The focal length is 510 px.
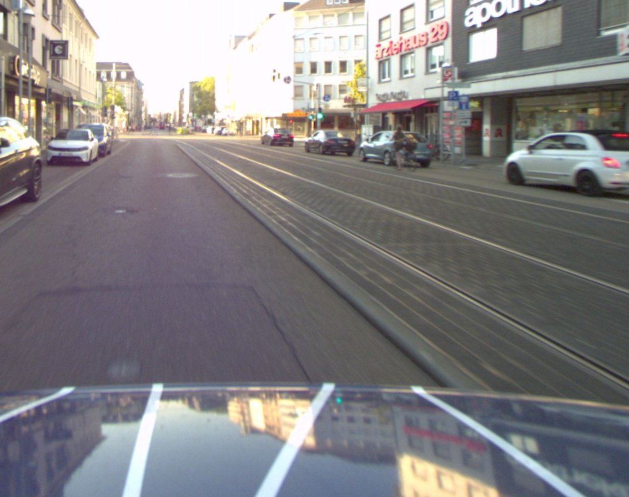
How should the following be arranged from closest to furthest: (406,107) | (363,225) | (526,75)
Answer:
1. (363,225)
2. (526,75)
3. (406,107)

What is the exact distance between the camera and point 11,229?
24.1 ft

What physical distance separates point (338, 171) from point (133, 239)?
39.4ft

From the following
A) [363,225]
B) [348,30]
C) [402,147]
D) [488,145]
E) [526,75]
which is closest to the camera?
[363,225]

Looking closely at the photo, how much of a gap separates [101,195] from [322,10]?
59386mm

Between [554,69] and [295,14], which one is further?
[295,14]

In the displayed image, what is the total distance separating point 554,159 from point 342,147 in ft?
48.7

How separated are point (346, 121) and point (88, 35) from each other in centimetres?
4295

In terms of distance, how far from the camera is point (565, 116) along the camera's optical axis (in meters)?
24.0

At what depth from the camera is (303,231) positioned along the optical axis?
795 cm

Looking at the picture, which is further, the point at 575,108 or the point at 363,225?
the point at 575,108

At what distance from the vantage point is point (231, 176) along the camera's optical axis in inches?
603

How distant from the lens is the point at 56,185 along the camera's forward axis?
40.6ft

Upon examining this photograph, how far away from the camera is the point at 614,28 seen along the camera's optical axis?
68.5 ft

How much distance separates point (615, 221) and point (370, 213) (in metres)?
3.80

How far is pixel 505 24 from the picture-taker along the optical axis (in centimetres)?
2593

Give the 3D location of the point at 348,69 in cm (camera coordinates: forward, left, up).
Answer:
(6472, -417, 2230)

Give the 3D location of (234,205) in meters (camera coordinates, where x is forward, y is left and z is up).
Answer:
(10.40, 1.66, 0.82)

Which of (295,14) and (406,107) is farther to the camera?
(295,14)

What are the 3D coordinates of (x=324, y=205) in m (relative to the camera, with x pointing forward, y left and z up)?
(10.55, -0.11, 0.86)

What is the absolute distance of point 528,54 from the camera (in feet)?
82.1

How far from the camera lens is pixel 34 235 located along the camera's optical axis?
23.1ft

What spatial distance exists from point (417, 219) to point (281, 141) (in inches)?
1194
